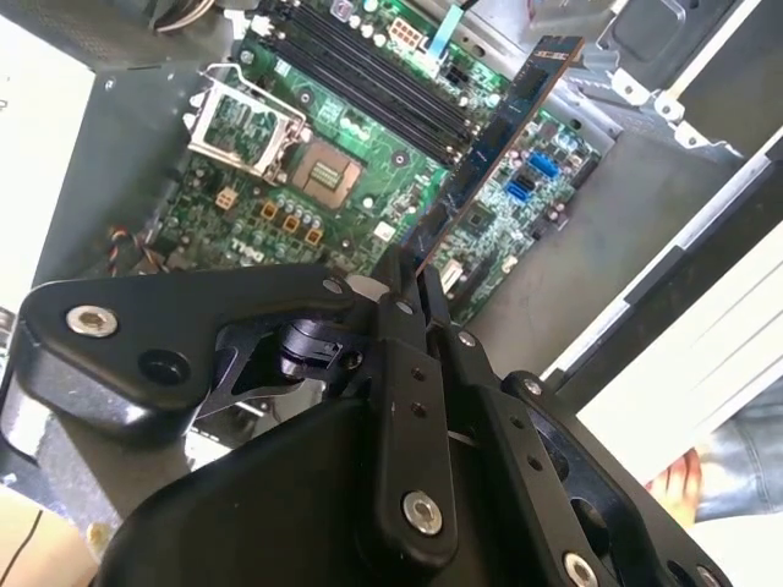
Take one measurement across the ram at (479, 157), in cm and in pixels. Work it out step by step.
Physical size ≈ 7.8 cm
Edge pixels: (411, 254), (565, 37)
Size in pixels = √((565 − 411)² + (254 − 37)²) = 266 px
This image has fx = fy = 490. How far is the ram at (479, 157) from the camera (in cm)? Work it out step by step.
Depth = focal length × physical size ÷ size in pixels = 490 × 7.8 ÷ 266 = 14.4 cm
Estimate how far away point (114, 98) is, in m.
0.210
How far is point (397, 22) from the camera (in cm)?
29.2
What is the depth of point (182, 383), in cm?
6.9
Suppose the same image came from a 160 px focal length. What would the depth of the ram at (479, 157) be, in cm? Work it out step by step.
Depth = focal length × physical size ÷ size in pixels = 160 × 7.8 ÷ 266 = 4.7 cm
